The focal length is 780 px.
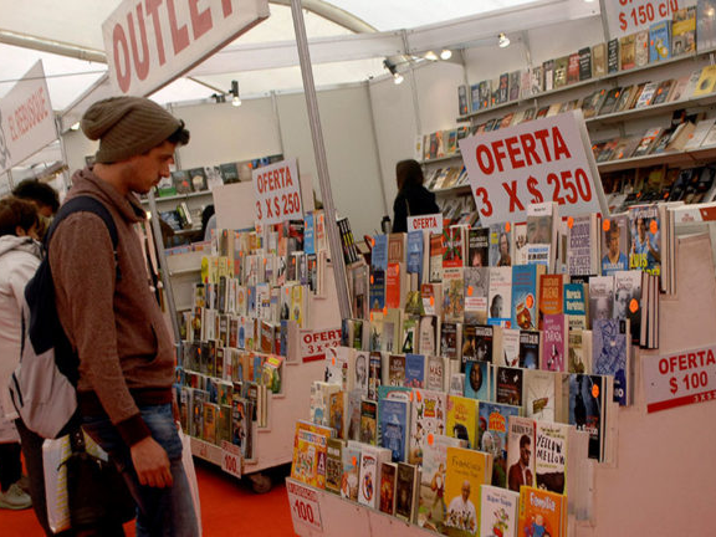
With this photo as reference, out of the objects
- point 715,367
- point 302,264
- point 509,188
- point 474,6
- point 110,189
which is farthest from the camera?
point 474,6

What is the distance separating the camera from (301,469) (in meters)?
2.93

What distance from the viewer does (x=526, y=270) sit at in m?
2.36

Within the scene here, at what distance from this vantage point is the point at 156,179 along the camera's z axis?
190 centimetres

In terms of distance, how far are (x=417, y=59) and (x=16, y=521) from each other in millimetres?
6040

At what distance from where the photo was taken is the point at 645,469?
2.12m

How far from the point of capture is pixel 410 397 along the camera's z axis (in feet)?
8.23

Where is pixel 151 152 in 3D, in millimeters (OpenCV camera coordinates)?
(-485, -273, 1838)

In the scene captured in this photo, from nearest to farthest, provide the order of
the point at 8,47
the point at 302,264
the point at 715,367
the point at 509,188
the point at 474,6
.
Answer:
the point at 715,367 → the point at 509,188 → the point at 302,264 → the point at 474,6 → the point at 8,47

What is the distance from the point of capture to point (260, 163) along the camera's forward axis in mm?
8770

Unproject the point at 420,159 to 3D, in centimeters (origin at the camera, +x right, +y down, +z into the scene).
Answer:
(65, -113, 806)

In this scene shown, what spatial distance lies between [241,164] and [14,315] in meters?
5.86

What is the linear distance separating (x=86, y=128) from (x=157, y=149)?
0.16 meters

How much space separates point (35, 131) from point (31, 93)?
0.92 feet

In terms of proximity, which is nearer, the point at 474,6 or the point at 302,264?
the point at 302,264

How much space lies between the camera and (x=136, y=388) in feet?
5.83

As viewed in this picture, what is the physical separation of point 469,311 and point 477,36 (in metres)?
4.55

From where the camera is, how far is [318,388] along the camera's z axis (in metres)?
2.96

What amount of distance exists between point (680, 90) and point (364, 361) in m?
3.68

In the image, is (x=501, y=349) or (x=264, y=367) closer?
(x=501, y=349)

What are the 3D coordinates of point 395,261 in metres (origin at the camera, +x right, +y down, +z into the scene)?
(0.14, -0.03, 2.90)

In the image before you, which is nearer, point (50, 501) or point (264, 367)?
point (50, 501)

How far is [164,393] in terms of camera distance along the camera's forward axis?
1846 millimetres
